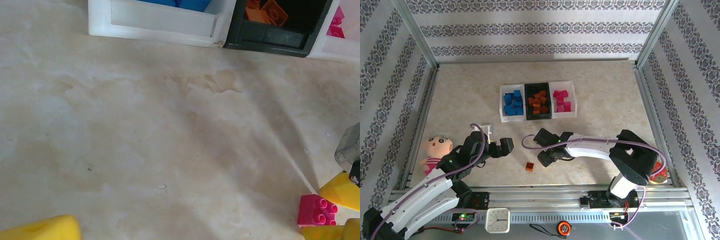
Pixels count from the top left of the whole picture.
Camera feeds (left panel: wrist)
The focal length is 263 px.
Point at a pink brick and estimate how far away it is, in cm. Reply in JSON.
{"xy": [317, 210], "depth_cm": 26.0}
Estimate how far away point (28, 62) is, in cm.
19.4
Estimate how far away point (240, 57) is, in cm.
30.1
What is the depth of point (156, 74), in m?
0.242
